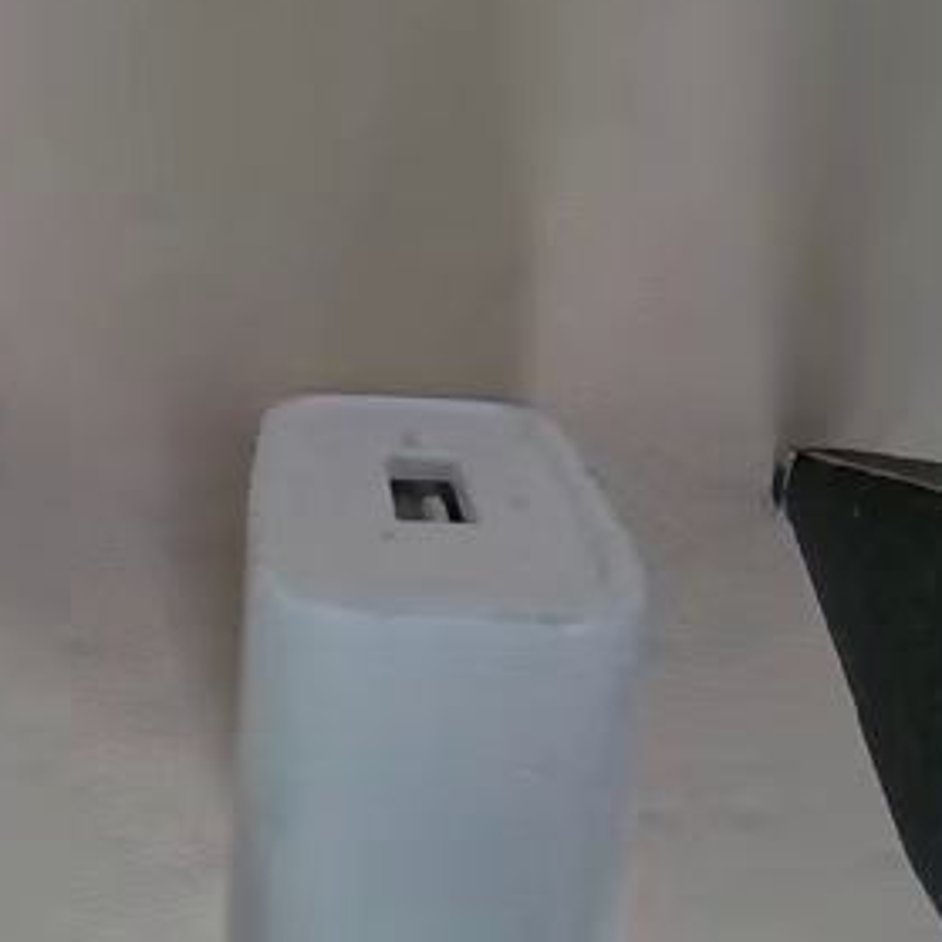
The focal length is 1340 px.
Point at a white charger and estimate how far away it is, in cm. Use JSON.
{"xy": [447, 589], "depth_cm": 7.8}
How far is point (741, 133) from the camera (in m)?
0.10
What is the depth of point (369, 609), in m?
0.07
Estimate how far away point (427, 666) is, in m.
0.07
